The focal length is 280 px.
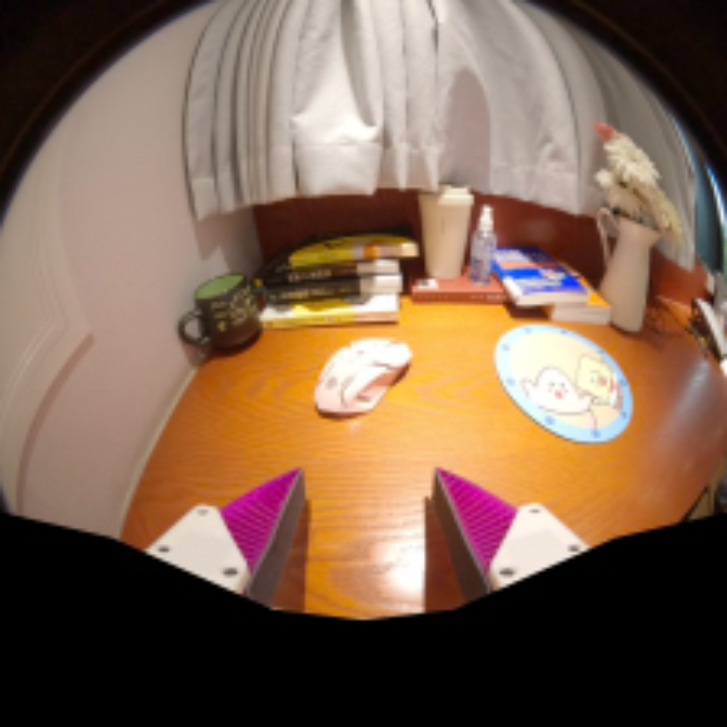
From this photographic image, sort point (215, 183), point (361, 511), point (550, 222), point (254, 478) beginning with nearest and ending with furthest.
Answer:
point (361, 511) → point (254, 478) → point (215, 183) → point (550, 222)

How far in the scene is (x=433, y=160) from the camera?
297mm

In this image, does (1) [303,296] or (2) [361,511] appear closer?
(2) [361,511]

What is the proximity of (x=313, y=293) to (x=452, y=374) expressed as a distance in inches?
9.56

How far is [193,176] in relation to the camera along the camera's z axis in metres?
0.286

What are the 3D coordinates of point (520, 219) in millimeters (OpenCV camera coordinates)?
(329, -302, 473)

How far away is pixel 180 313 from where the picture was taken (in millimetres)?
335

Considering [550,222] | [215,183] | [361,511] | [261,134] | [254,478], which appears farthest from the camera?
[550,222]

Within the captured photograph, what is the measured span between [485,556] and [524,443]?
202mm

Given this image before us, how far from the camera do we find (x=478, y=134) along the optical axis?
31.3 cm

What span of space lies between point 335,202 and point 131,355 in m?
0.453

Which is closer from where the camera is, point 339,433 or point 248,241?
point 339,433

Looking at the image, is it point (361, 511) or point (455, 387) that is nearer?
point (361, 511)

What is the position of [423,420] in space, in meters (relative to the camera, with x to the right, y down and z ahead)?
(0.059, 0.058, 0.276)

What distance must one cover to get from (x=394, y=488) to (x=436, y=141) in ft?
1.354

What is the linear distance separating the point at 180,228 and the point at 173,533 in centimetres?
39.5

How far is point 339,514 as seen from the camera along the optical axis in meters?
0.208

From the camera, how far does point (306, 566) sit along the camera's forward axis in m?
0.173

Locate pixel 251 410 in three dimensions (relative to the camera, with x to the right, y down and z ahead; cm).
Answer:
(-12.9, 5.5, 30.4)

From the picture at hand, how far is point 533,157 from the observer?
1.066 ft

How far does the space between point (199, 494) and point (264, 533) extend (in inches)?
7.54

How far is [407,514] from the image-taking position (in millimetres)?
203

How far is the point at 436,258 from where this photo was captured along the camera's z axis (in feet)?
1.453
